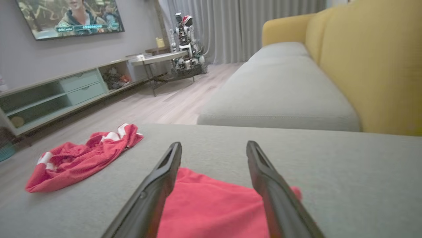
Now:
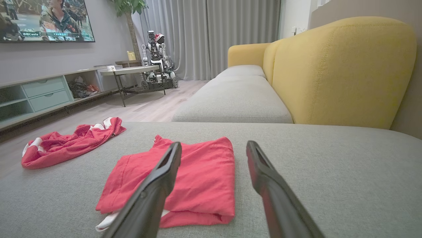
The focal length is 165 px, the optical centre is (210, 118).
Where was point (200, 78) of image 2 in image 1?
[231, 61]
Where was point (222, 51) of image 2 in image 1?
[256, 28]
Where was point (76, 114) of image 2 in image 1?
[112, 105]
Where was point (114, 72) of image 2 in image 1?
[143, 62]
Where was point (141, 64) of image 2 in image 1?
[170, 50]
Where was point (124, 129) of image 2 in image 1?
[141, 138]
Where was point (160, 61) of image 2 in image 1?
[188, 46]
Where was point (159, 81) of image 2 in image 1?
[188, 67]
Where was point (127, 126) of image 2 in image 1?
[145, 132]
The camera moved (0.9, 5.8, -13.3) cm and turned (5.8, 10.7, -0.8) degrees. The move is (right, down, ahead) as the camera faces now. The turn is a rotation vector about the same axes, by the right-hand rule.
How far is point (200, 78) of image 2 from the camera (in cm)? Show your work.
Match in image 1: (231, 61)
Lens distortion: small
Corrected for the turn = (231, 61) rotated by (-5.8, -10.7, 0.8) degrees = (201, 80)
Disparity in y = 80 - 78 = 2 px, too small to triangulate
Estimated depth ≈ 378.7 cm
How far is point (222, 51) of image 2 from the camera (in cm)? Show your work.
Match in image 1: (256, 28)
Lens distortion: small
Corrected for the turn = (256, 28) rotated by (-5.8, -10.7, 0.8) degrees = (224, 52)
Disparity in x = 224 - 222 = 2 px, too small to triangulate
Estimated depth ≈ 344.4 cm
